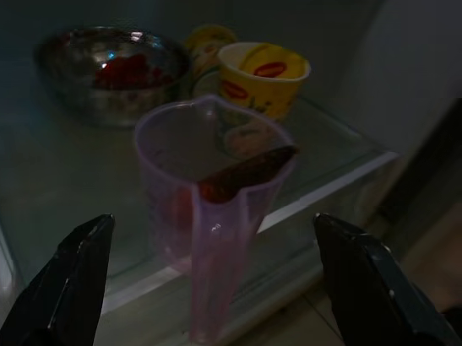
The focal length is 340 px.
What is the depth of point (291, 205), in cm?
35.1
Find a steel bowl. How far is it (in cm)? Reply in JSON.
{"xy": [68, 57], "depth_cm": 40.5}
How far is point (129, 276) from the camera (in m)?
0.273
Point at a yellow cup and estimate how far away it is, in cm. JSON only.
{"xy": [269, 95], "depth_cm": 33.5}
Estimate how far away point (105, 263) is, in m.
0.099
